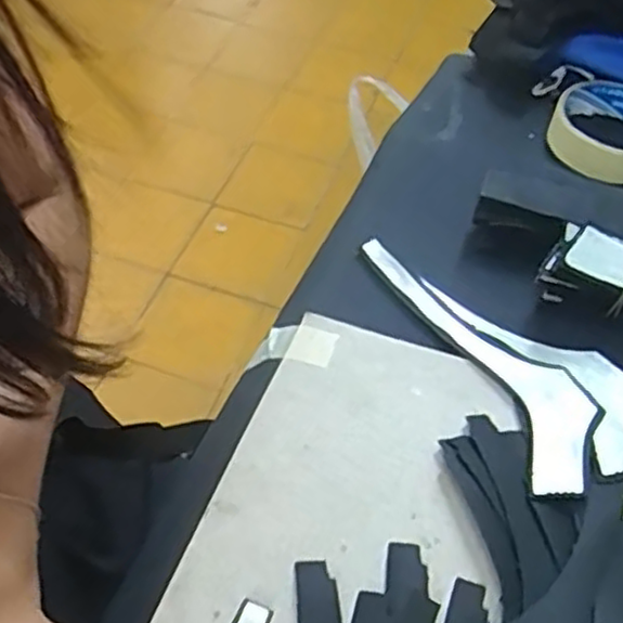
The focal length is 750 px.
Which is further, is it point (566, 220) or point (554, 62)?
point (554, 62)

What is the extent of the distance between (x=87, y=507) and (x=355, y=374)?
0.172 meters

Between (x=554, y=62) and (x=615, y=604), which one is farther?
(x=554, y=62)

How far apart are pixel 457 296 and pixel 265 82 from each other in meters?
1.470

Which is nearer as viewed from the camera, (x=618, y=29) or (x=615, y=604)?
(x=615, y=604)

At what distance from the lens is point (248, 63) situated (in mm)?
1826

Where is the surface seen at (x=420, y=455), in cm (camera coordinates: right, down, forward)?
(5.5, 7.3, 36.8)

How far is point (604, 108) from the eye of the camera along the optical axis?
554mm

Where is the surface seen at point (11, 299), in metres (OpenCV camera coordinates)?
(-0.097, -0.003, 0.251)

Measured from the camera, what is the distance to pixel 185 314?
133.6 centimetres

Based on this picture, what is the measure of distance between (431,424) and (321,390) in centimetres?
6.0

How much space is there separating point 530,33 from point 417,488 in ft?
1.165

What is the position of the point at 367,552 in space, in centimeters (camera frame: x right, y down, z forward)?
(2.7, 11.3, 34.0)

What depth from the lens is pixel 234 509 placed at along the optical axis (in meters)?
0.349

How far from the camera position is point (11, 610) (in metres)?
0.282

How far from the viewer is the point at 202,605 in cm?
32.1

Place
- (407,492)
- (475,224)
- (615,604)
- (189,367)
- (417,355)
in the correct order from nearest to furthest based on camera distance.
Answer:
1. (615,604)
2. (407,492)
3. (417,355)
4. (475,224)
5. (189,367)

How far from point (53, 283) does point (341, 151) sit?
1325mm

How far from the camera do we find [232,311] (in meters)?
1.350

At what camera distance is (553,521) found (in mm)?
336

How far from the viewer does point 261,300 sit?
1363 millimetres

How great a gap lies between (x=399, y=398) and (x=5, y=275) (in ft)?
0.693

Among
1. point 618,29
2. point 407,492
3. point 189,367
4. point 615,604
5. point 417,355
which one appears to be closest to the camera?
point 615,604
